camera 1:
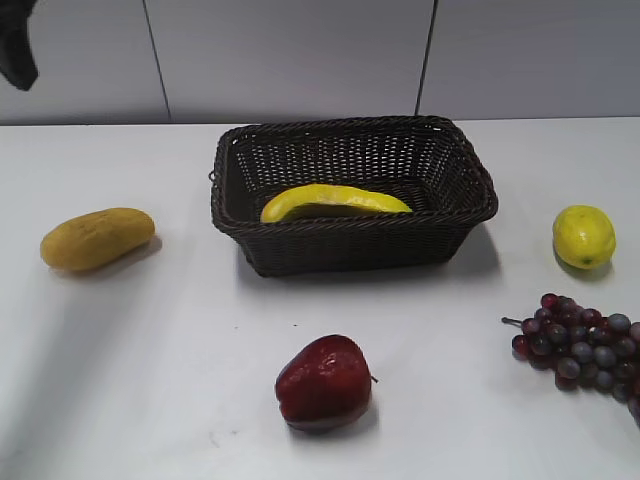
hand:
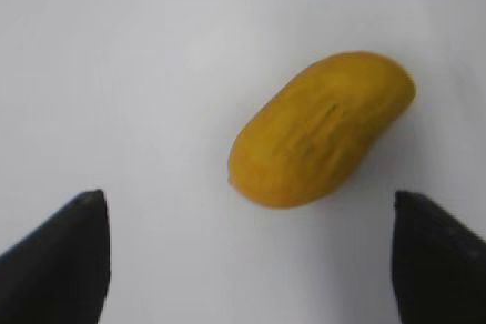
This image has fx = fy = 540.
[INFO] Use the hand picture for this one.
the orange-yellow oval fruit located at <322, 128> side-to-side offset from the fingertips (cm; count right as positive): +4.0
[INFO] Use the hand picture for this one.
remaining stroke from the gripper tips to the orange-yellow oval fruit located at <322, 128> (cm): 15.6
